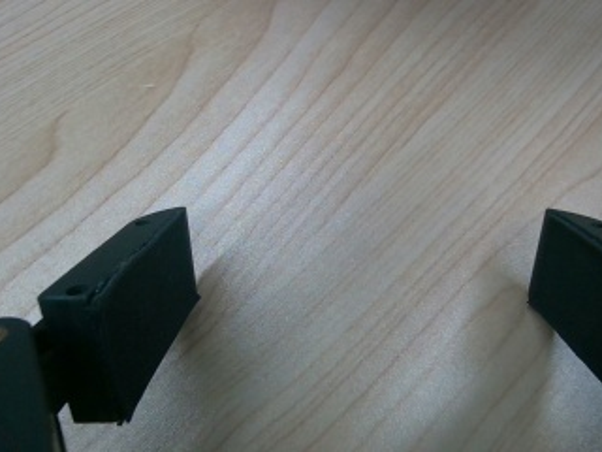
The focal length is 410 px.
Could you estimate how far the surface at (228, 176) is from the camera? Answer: Estimated at 11.6 cm.
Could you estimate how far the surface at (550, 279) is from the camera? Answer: Estimated at 8.2 cm.
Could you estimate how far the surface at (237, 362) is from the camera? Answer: Estimated at 9.4 cm.
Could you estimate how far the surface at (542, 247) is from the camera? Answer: Estimated at 8.4 cm.
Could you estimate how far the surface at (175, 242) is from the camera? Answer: Estimated at 8.5 cm.
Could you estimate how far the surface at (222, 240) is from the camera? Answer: Estimated at 10.7 cm.
